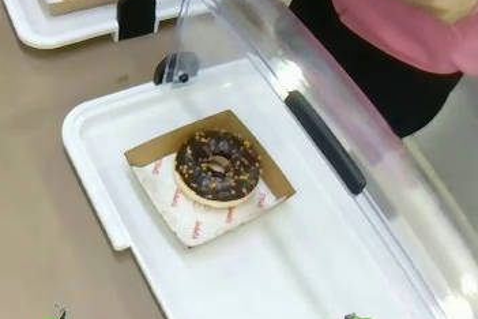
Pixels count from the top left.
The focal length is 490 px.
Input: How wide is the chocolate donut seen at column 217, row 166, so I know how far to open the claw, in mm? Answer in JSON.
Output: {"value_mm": 91}
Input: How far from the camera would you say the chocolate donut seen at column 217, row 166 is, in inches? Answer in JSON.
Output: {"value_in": 20.7}
